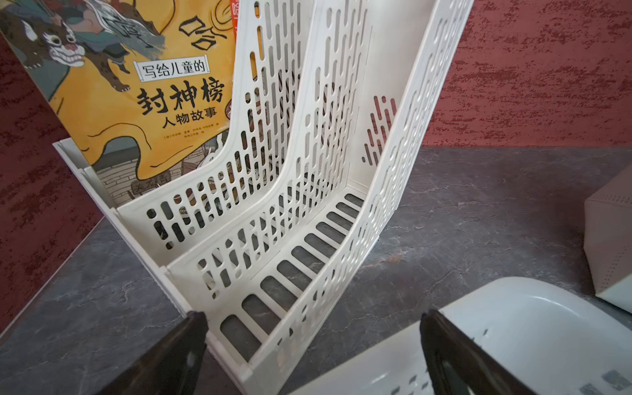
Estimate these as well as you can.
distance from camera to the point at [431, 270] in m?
0.251
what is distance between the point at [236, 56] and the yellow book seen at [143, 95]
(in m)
0.085
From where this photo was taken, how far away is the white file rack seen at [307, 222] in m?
0.284
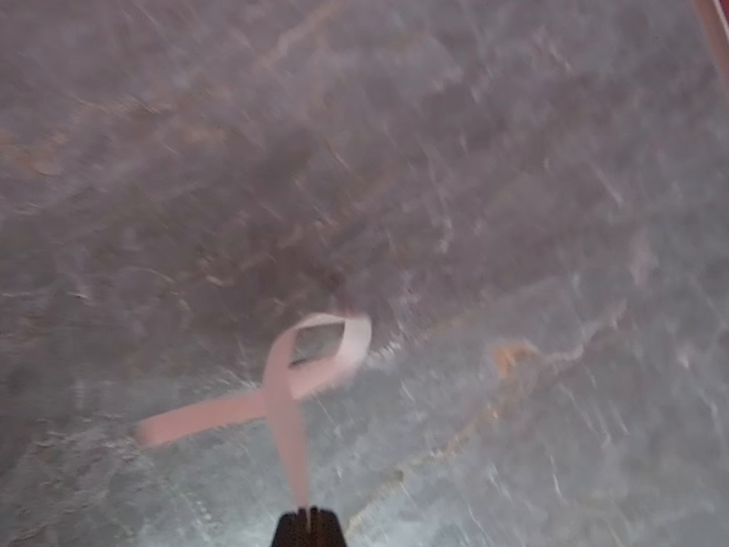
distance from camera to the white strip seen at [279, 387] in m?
0.203
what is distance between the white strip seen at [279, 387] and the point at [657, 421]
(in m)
0.172
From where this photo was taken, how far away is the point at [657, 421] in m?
0.229
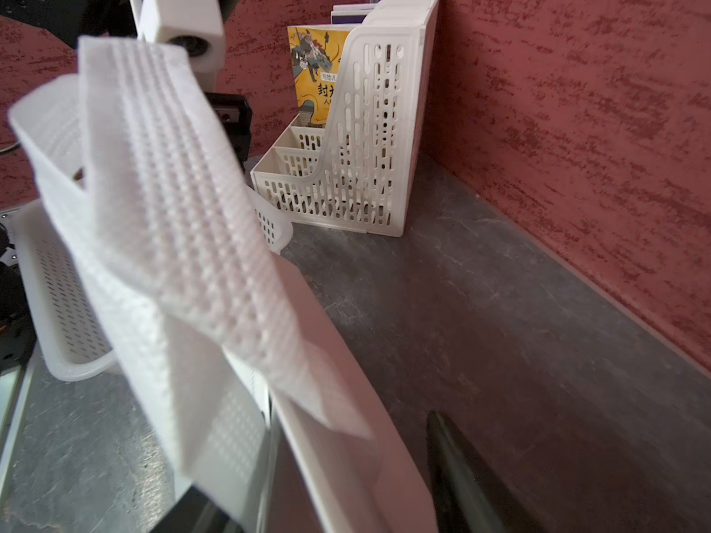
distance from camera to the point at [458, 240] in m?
0.498
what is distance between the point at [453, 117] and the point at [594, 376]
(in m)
0.469
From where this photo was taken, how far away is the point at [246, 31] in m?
0.592
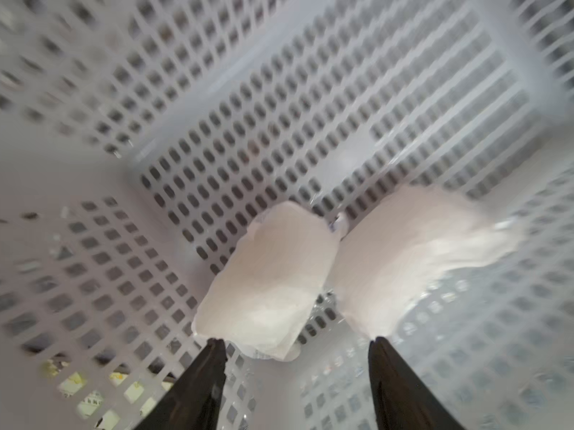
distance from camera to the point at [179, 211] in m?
0.185
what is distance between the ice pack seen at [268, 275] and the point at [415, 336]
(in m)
0.103
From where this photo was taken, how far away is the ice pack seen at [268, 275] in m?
0.142
